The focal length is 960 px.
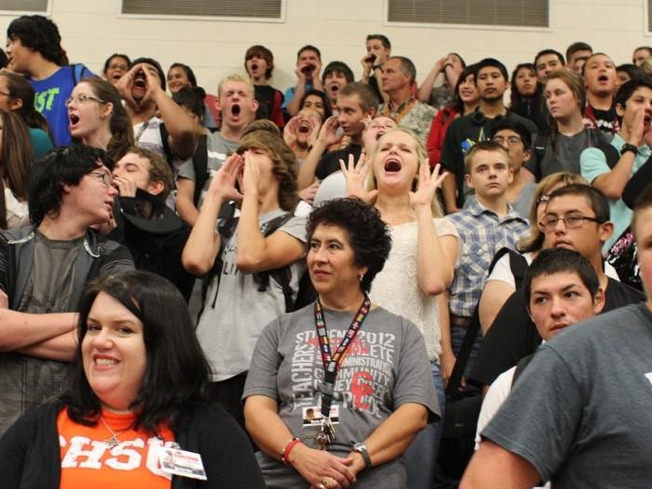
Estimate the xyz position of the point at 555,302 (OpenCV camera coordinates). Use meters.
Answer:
(0.75, 0.19, 3.17)

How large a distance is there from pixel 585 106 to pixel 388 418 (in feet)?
14.1

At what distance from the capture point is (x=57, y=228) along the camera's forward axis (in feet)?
11.2

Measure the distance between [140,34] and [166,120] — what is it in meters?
5.17

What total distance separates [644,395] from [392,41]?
8.94 m

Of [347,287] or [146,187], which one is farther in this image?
[146,187]

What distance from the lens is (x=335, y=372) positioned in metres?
3.28

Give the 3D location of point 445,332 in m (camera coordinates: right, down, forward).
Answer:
(0.51, 0.37, 4.09)

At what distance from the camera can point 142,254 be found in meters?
4.23

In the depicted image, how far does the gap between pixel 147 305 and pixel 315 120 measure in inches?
174

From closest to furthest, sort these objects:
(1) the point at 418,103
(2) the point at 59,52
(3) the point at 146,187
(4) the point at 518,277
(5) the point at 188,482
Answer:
(5) the point at 188,482 < (4) the point at 518,277 < (3) the point at 146,187 < (2) the point at 59,52 < (1) the point at 418,103

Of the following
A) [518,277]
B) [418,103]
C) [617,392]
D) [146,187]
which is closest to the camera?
[617,392]

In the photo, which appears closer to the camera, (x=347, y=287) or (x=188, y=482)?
(x=188, y=482)

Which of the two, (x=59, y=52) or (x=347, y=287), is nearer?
(x=347, y=287)

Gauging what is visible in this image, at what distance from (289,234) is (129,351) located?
1.57 metres

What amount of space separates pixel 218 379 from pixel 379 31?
733 cm

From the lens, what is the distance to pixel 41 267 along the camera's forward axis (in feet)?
10.8

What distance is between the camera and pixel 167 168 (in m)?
4.67

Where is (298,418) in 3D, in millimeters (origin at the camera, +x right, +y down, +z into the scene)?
(-95, 591, 3263)

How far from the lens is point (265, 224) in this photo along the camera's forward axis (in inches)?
163

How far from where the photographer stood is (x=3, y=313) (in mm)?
3057

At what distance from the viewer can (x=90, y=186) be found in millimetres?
3422

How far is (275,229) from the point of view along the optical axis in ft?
13.3
